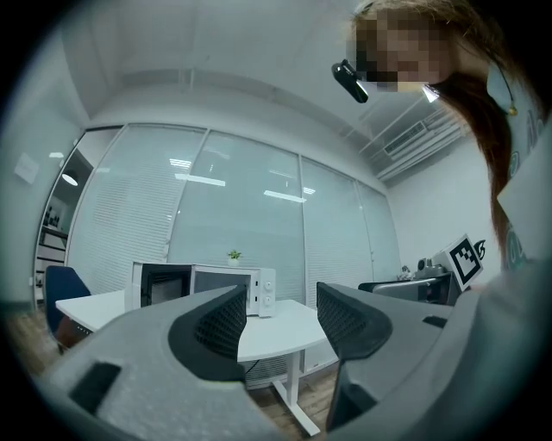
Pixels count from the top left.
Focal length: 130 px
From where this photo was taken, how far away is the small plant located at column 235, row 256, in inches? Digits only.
25.8
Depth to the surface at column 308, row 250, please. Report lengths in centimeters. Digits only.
114.2
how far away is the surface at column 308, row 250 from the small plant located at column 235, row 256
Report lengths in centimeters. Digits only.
69.8
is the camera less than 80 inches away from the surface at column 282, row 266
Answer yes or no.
yes
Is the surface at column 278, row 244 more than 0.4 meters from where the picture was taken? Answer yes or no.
yes
